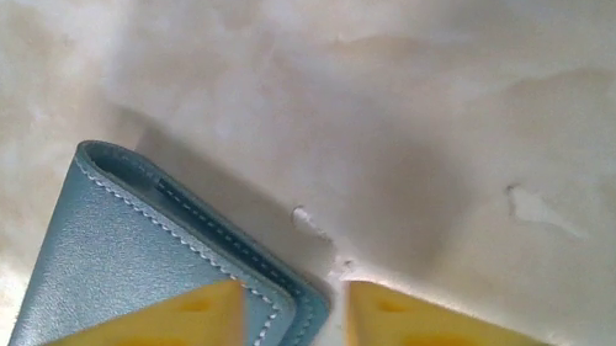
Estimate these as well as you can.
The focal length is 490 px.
For alignment with the holder at (118, 251), what lateral step should the arm take? Round it. Answer in a sentence.
=> Seen from the wrist camera, the holder at (118, 251) is offset from the fingertips by 4 cm left.
What is the forward (approach-axis) distance from the jaw tips to the holder at (118, 251)? Round it. Answer in a sentence.
=> The holder at (118, 251) lies ahead of the gripper tips, along the gripper axis, by 3 cm.
